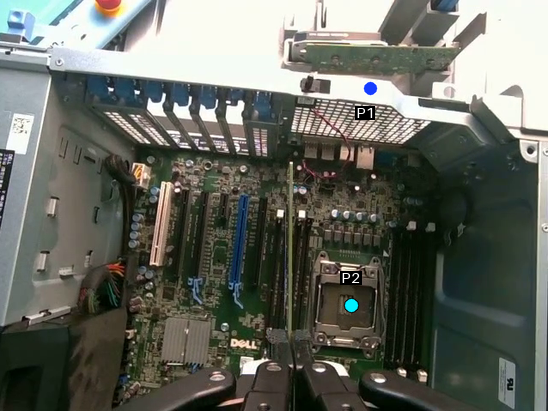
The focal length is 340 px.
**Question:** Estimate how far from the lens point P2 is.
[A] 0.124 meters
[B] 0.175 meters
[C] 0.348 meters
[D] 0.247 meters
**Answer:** C

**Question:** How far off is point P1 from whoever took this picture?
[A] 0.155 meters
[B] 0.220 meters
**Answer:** B

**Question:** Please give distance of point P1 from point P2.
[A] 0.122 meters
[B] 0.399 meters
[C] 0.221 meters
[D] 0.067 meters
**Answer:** C

